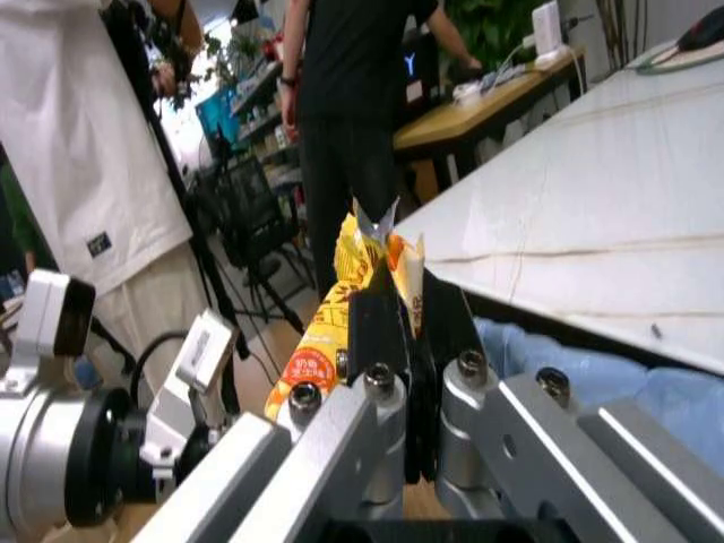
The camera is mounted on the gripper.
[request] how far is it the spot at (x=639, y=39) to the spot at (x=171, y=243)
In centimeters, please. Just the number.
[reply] 250.9
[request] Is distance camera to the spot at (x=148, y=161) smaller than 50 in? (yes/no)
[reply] yes
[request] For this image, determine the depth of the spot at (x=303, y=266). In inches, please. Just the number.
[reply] 121.1
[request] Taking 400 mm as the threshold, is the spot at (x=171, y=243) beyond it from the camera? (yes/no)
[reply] yes
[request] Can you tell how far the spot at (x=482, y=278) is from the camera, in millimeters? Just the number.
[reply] 357
